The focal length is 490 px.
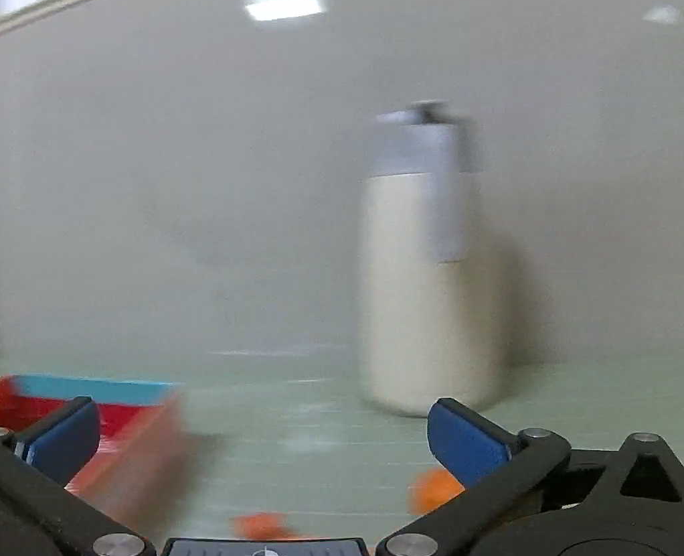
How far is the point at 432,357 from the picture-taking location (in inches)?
16.42

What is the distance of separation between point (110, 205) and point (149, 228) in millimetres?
67

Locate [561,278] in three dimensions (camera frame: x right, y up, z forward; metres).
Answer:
(0.257, 0.000, 0.546)

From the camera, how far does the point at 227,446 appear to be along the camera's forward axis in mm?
385

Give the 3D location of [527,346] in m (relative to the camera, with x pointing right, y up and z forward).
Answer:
(0.220, -0.079, 0.557)

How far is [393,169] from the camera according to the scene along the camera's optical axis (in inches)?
16.64

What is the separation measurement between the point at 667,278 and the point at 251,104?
55.5cm

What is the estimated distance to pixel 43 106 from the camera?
1.961ft

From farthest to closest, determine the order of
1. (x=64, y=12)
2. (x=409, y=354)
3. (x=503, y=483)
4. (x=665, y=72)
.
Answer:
(x=64, y=12)
(x=665, y=72)
(x=409, y=354)
(x=503, y=483)

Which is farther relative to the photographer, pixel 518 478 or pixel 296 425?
pixel 296 425

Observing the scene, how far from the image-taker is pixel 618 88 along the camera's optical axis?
0.513 m

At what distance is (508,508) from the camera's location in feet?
0.226

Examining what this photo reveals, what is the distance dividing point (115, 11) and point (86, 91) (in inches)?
4.86

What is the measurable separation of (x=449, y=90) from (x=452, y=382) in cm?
32.5

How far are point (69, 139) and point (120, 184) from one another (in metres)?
0.111

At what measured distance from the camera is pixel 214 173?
0.580 m

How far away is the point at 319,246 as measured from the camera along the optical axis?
57.4cm

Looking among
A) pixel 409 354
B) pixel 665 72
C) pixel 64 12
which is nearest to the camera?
pixel 409 354

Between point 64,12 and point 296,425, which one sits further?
point 64,12

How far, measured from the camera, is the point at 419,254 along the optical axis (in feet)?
1.326

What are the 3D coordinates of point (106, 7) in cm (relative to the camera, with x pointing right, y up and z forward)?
(-31.5, 38.4, 57.2)

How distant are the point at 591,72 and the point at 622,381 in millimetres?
353

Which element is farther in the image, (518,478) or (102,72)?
(102,72)
